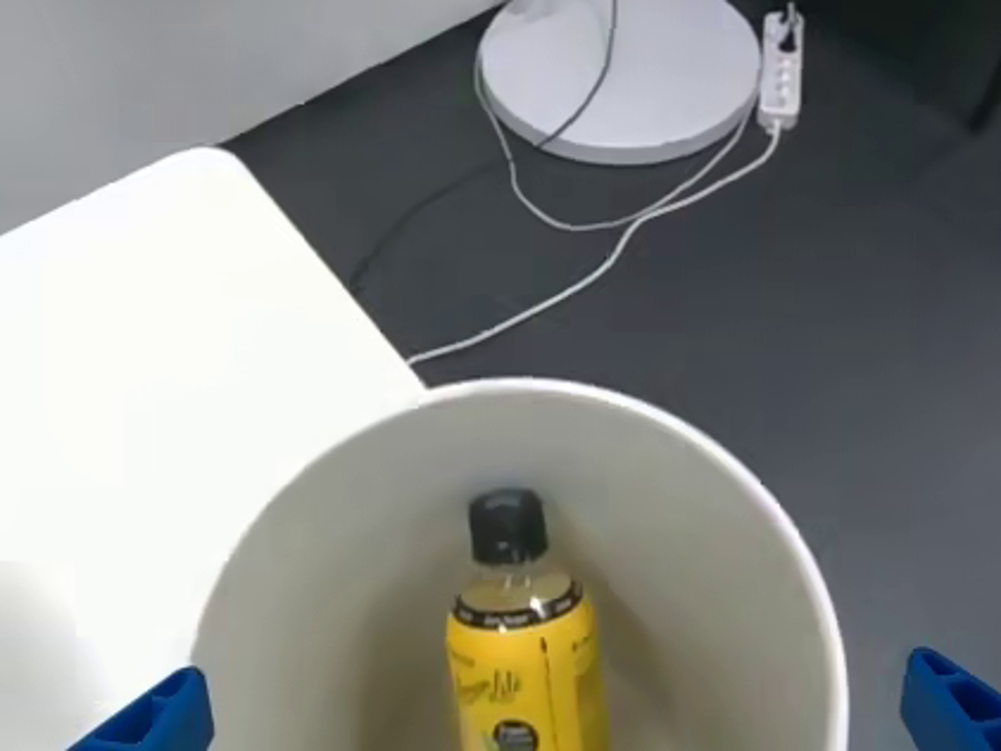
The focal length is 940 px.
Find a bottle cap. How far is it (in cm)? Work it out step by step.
Pixel: (505, 528)
Edges: (469, 526), (545, 526)
Size in pixels = 545 - 469 = 76 px
Real size ≈ 3.0 cm
Depth = focal length * real size / size in pixels = 940 * 3.0 / 76 = 37.1 cm
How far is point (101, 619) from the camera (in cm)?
53.4
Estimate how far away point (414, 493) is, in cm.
37.6
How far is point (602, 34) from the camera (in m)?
1.889
